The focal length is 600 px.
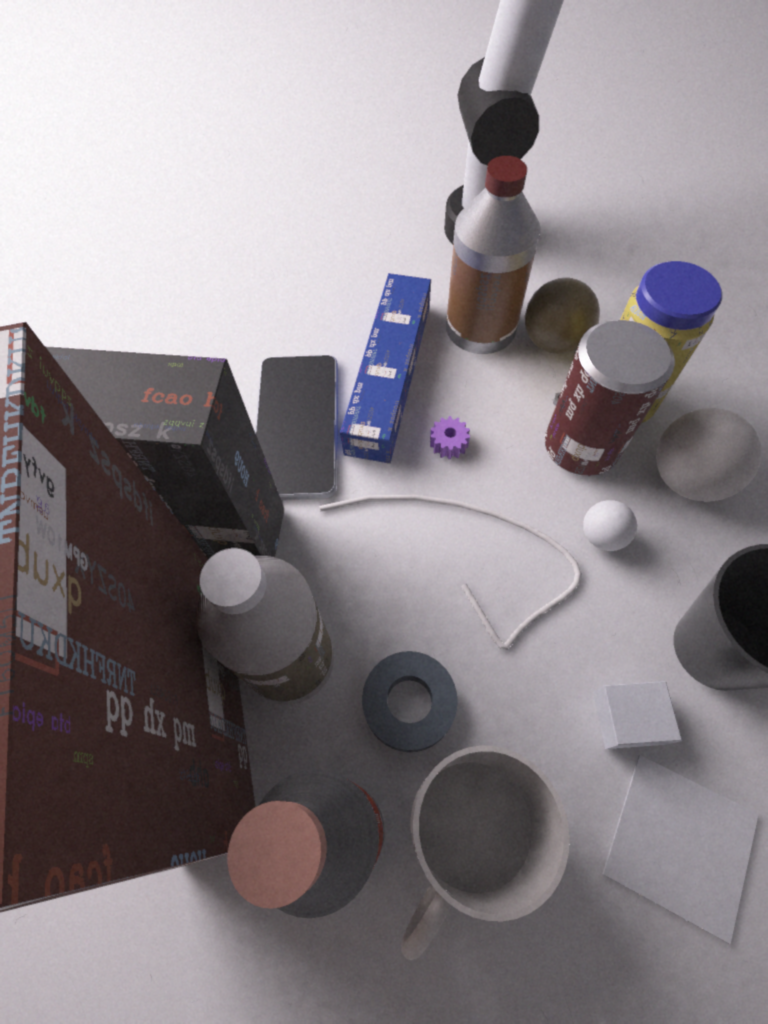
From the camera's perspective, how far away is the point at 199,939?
37.4 cm

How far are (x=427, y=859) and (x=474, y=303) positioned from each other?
17.04 inches

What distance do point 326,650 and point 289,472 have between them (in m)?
0.173

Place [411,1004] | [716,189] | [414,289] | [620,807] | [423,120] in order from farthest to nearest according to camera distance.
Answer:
[423,120]
[716,189]
[414,289]
[620,807]
[411,1004]

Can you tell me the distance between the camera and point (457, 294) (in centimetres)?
53.2

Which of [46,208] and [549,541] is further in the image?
[46,208]

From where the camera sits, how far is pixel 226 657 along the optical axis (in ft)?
1.065

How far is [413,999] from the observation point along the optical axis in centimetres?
35.8

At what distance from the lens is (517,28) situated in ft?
1.534

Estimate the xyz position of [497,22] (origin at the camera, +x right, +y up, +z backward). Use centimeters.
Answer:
(9.1, 39.1, -47.8)

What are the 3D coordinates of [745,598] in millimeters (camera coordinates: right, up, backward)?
(261, -62, -432)

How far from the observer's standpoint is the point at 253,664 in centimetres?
32.5

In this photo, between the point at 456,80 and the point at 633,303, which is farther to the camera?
the point at 456,80

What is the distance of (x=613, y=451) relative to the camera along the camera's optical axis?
18.82 inches

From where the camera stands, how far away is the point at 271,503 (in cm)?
46.2

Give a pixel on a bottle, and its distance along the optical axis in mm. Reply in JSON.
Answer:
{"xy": [299, 844], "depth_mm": 193}

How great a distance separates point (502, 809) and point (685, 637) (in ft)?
0.570

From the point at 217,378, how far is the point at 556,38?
826 millimetres
